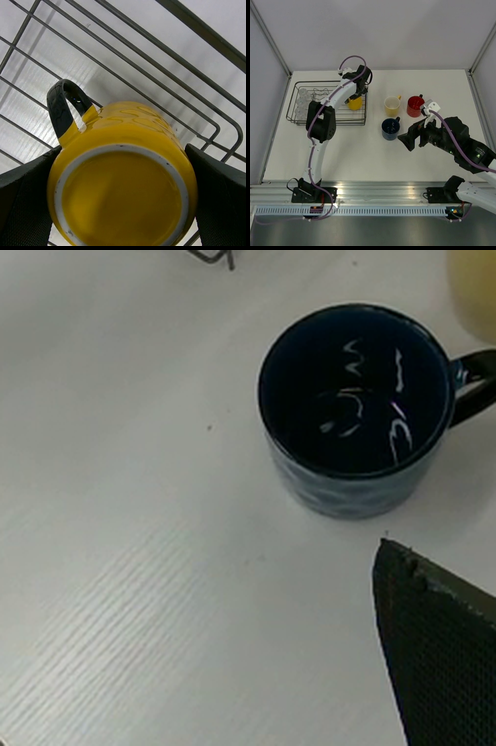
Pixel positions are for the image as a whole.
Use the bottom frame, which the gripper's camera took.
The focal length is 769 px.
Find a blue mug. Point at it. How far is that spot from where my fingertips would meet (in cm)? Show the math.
Where the fingertips would meet: pixel (146, 561), depth ≈ 14.9 cm
Blue mug: pixel (358, 409), depth ≈ 42.7 cm
Ahead = object depth − fingertip depth = 42.7 − 14.9 = 27.8 cm
Right of the fingertips ≈ 11.4 cm
Down from the fingertips ≈ -4.5 cm
Distance = √(ahead² + right² + down²) = √(27.8² + 11.4² + (-4.5)²) = 30.4 cm
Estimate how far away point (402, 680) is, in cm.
13.1
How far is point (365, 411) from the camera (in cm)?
42.7
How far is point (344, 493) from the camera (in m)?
0.363
